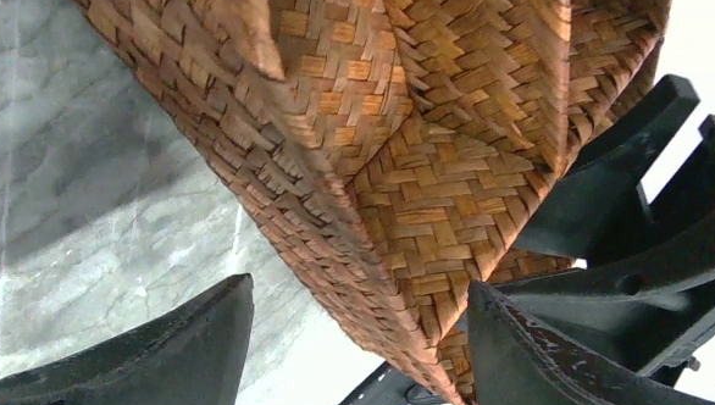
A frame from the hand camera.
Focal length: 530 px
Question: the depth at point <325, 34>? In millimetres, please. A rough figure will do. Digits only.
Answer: 189

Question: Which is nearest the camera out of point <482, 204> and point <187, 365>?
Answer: point <187, 365>

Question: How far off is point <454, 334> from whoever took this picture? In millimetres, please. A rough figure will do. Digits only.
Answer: 225

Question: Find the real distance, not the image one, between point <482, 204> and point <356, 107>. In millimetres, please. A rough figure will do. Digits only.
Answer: 63

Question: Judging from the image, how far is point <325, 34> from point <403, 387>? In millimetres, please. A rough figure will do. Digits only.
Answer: 291

